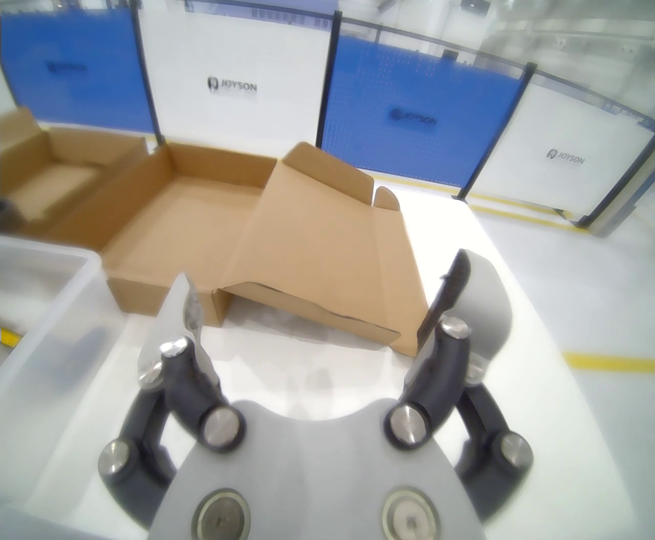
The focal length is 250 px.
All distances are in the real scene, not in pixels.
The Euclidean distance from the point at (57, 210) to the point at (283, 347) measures 13 in.
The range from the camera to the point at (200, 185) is 19 in.
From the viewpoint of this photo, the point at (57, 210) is 12 in away.
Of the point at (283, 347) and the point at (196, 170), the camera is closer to the point at (283, 347).
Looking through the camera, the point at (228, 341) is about 11 in away.
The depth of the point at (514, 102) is 76 in.
